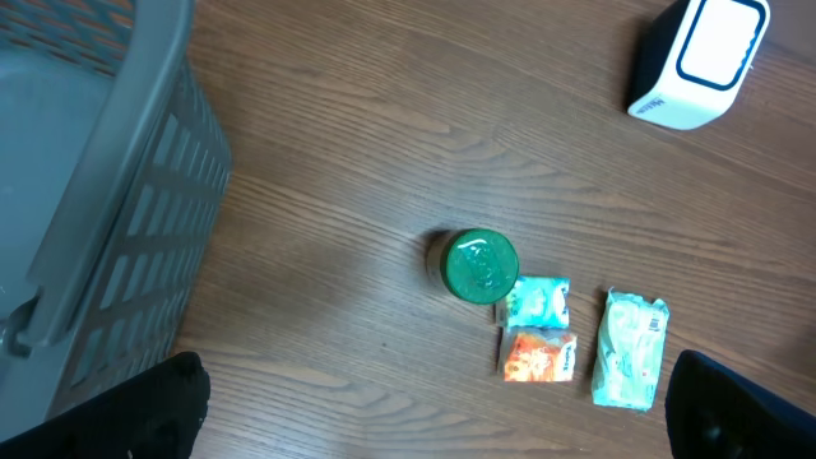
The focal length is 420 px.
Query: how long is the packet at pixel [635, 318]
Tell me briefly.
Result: Probably 11.8 centimeters.
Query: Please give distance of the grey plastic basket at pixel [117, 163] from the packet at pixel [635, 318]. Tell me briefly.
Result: Somewhere around 47.4 centimeters.
